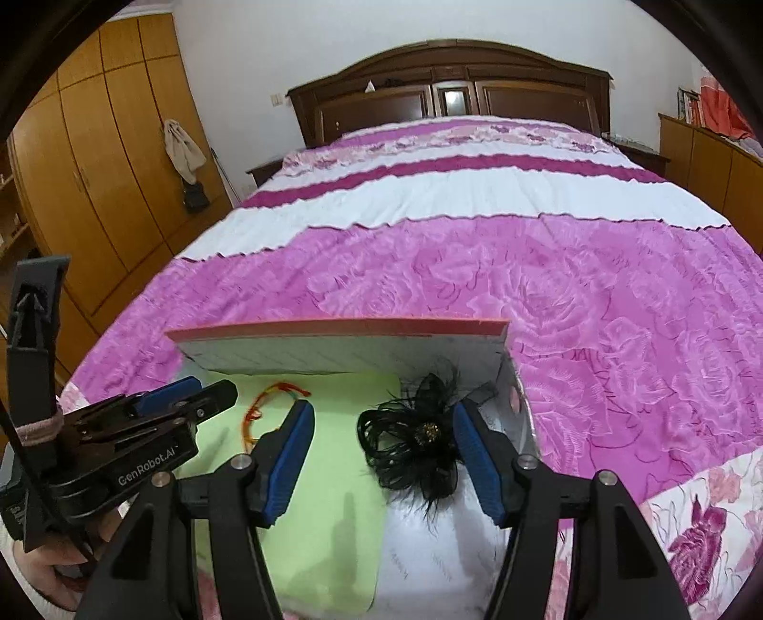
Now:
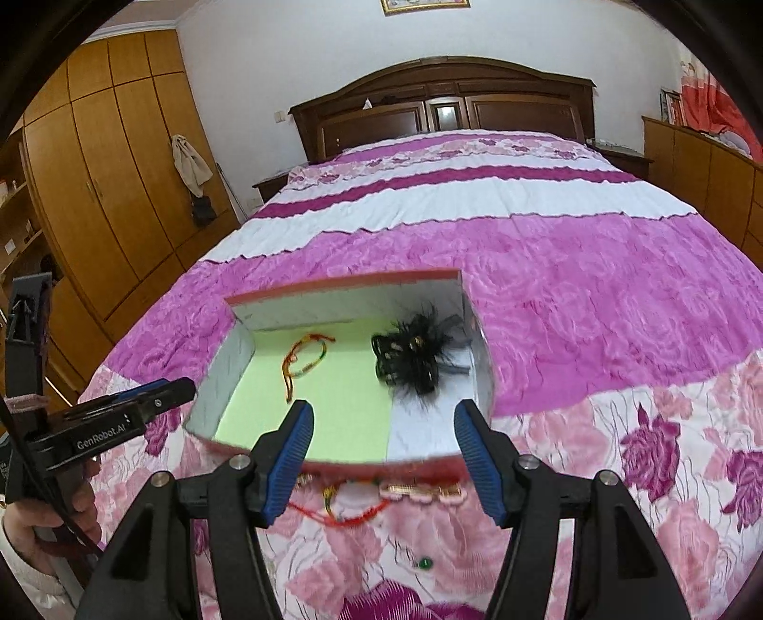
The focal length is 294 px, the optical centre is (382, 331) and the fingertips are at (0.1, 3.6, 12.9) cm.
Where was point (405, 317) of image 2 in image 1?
[410, 378]
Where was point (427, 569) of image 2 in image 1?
out of view
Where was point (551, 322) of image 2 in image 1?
[611, 384]
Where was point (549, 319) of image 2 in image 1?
[608, 381]
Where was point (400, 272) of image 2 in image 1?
[405, 321]
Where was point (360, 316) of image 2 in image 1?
[346, 369]
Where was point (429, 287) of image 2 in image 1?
[449, 343]
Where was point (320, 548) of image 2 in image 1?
out of view
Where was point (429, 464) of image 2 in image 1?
out of view
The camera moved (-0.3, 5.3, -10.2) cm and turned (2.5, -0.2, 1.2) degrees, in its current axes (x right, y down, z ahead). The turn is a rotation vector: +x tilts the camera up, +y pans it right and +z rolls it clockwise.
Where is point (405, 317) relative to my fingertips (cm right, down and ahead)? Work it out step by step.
Same point in image 1: (410, 378)
Lens distortion: small
With the camera's turn undone = (410, 378) rotated by (-2.5, 0.2, -1.2) degrees = (412, 391)
Shift in y = 391 - 317 = 74 px
Pixels from centre = 391 - 331 = 60 px
Depth = (focal length * move down - pixels from centre * move ahead) / shift = (294 * 5.3 - 60 * (-10.2)) / 74 = (1558.2 - (-612)) / 74 = 2170.2 / 74 = 29.3 cm
Right of the camera = (x - centre x) * depth / focal length = (405 - 382) * 29.3 / 294 = 2.3 cm
Down from the camera = (y - centre y) * depth / focal length = (317 - 331) * 29.3 / 294 = -1.4 cm
Offset = (right, down, depth) - fingertips = (2.3, -1.4, 29.3) - (0.1, 3.6, 12.9) = (2.2, -5.0, 16.4) cm
Between the fingers? no
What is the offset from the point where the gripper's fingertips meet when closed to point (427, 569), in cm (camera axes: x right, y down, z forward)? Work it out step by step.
Same point in image 1: out of view, so can't triangulate
Depth by eye ~ 14.8 cm
Right of the camera ~ 3.0 cm
Down from the camera ~ 16.0 cm
Offset = (right, down, depth) - fingertips = (3.0, 16.0, 14.8) - (0.1, 3.6, 12.9) = (2.9, 12.4, 1.9) cm
Between the fingers? no
